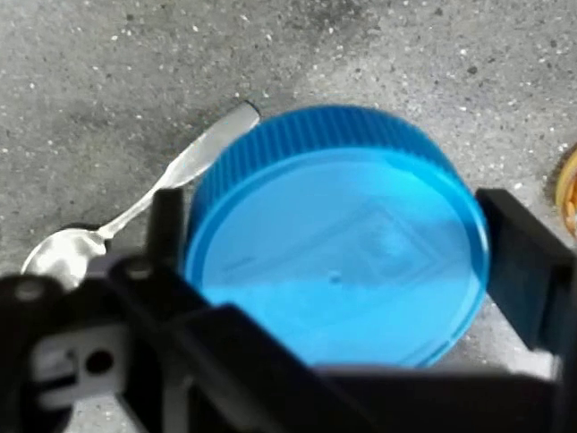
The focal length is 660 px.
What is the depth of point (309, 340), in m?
0.153
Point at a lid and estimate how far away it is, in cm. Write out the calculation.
Position in the image: (339, 252)
Edge pixels: (219, 155), (474, 316)
Span in the image = sqrt((474 - 219)^2 + (316 - 155)^2) = 302 px
Physical span ≈ 6.9 cm
Depth = focal length * physical span / span in the image = 660 * 6.9 / 302 = 15.1 cm
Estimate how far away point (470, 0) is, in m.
0.298
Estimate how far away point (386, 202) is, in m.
0.139
